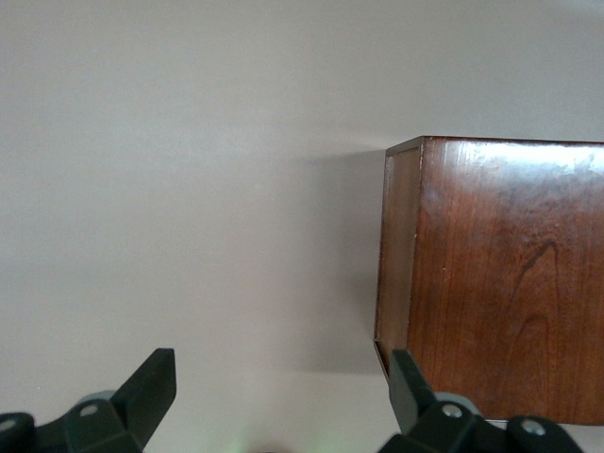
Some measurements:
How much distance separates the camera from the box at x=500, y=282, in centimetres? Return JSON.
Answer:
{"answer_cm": 42.7}
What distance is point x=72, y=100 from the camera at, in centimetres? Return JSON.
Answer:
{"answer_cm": 61.5}
